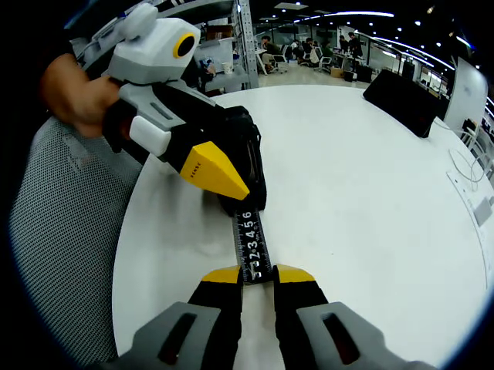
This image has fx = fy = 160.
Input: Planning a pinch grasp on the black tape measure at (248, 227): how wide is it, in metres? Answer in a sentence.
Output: The width across the black tape measure at (248, 227) works out to 0.023 m.
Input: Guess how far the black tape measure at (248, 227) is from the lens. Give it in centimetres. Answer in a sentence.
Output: Looking through the camera, the black tape measure at (248, 227) is about 13.5 cm away.
